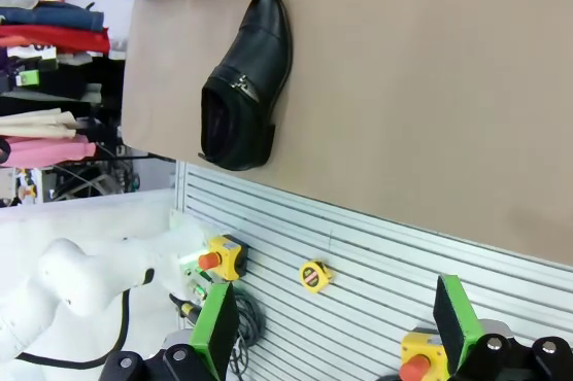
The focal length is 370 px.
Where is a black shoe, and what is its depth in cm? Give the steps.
Location: (241, 91)
Edge pixels: (213, 70), (282, 87)
Size in the image = √((282 − 213)² + (87 − 70)²) = 71 px
Real size ≈ 10.1 cm
Distance from the camera = focal length × real size ÷ size in the image = 370 × 10.1 ÷ 71 = 52.6 cm
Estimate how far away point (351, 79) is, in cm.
47.1
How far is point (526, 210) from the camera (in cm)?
36.1
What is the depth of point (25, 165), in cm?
130.6
